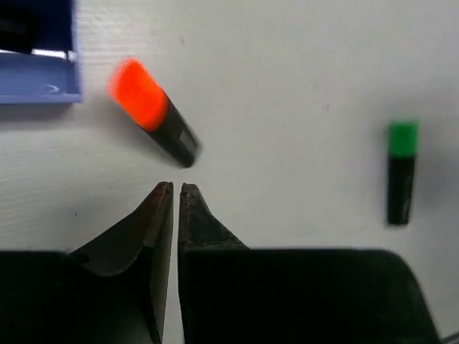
### Figure out the length of the green highlighter at (404, 131).
0.103 m

### Ignore everything else; how wide is the green highlighter at (404, 131)?
0.023 m

### What's the depth of the green highlighter at (404, 131) in this frame?
0.355 m

